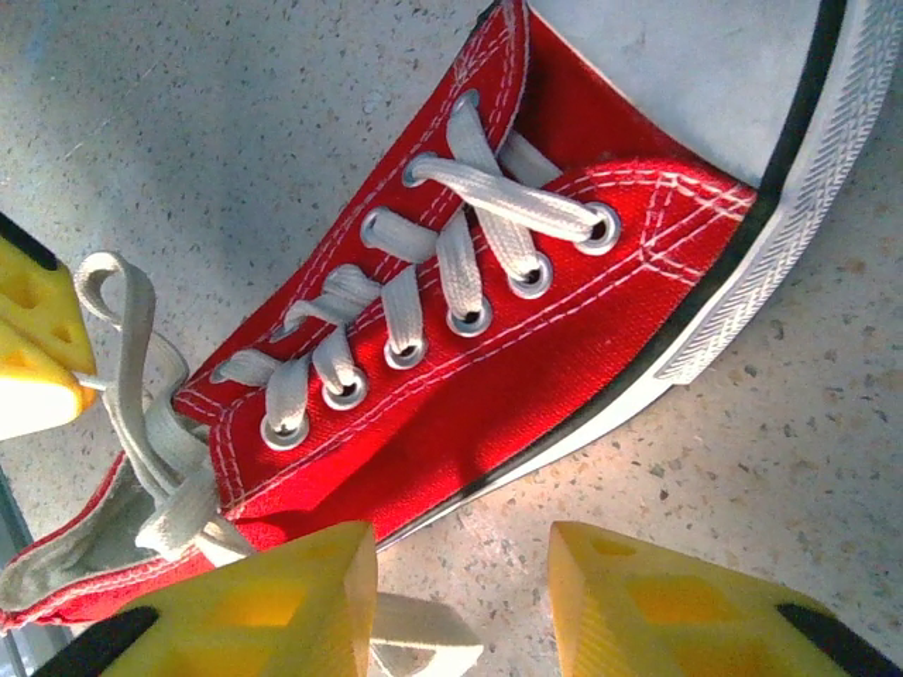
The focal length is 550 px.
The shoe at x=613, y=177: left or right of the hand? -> Should be right.
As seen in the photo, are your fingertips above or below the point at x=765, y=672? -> In the photo, the fingertips are above the point at x=765, y=672.
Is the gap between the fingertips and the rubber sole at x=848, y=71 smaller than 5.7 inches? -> Yep
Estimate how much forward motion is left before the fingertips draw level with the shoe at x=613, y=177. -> About 1.4 inches along the axis.
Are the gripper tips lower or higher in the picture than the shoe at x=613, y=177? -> In the picture, the gripper tips appear lower than the shoe at x=613, y=177.
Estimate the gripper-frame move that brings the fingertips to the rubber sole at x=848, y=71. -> The gripper should go 2.4 inches to the right, 2.9 inches up and 1.1 inches forward.
